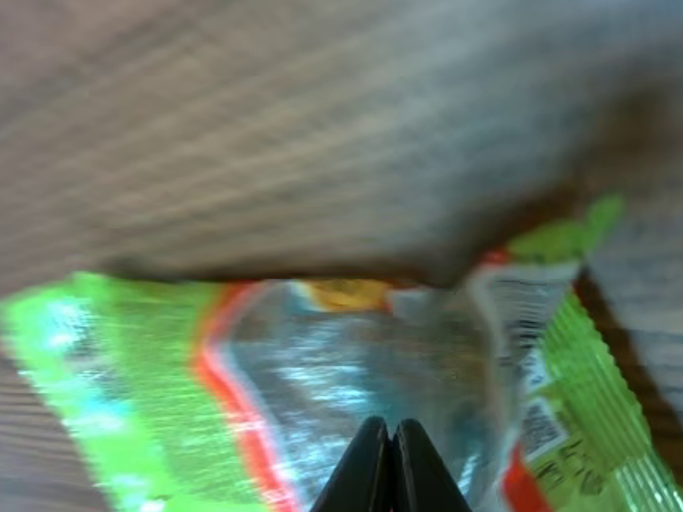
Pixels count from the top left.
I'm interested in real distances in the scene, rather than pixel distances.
How far does the spot at x=197, y=22 sit from the spot at x=588, y=351?
Answer:
5.1 inches.
Compared with the spot at x=449, y=124, is the spot at x=281, y=349 farther from the camera? Answer yes or no.
Answer:
Yes.
Give me the depth of the spot at x=525, y=195.
Answer:
4.6 inches.
How much distance separates the camera from the spot at x=588, y=351?
Answer:
4.7 inches.
10 inches: is the spot at x=197, y=22 farther than that from the camera? Answer yes or no.
Answer:
No.
Say the depth of the spot at x=655, y=508.
Answer:
4.7 inches.
Tell me the distance from the viewpoint to the spot at x=121, y=330.
Answer:
6.8 inches.
